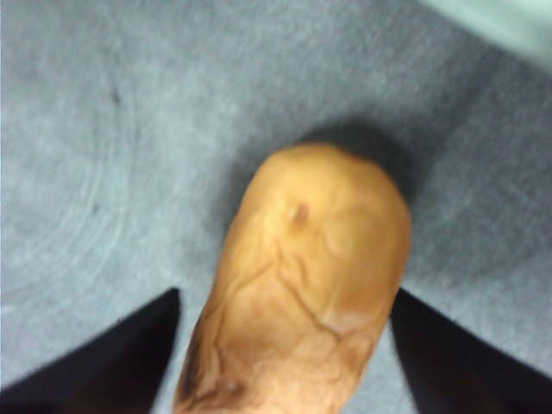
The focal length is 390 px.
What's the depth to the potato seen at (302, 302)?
roughly 3.8 in
